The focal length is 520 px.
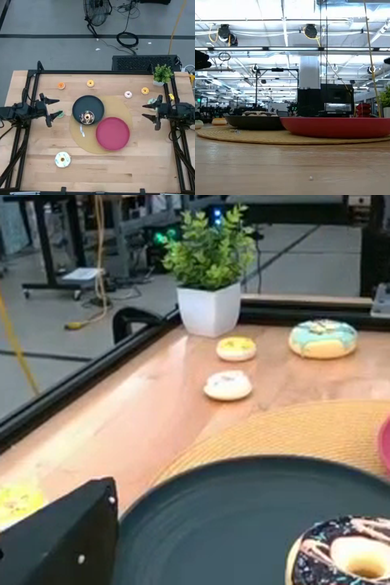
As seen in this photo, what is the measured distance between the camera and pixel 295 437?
451mm

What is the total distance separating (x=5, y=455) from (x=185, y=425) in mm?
165

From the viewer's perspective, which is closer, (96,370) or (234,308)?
(96,370)

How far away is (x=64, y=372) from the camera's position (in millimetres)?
3047

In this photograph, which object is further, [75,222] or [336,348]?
[75,222]

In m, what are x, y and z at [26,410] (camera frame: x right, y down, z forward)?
(-0.167, 0.021, 0.517)

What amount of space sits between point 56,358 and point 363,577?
125.47 inches

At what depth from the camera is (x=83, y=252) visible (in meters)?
4.86

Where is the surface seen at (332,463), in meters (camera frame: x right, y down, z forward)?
(0.096, 0.051, 0.358)

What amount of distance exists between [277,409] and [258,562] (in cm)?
22.0

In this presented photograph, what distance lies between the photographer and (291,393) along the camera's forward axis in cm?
54.2

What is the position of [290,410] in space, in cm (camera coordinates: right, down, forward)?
(9.4, 2.0, 50.1)

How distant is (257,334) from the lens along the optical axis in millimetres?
729

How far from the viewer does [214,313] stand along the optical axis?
2.306 ft

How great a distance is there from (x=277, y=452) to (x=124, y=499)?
5.21 inches

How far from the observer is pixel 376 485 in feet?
1.10

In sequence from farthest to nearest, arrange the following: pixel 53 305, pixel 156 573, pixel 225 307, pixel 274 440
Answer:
pixel 53 305 → pixel 225 307 → pixel 274 440 → pixel 156 573

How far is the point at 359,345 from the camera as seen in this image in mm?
660

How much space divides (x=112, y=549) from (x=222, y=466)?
27.3cm

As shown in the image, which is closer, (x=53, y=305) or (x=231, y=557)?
(x=231, y=557)

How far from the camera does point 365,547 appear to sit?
0.881 ft

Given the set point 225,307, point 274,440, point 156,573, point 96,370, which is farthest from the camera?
point 225,307

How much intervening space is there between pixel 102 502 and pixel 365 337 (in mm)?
646
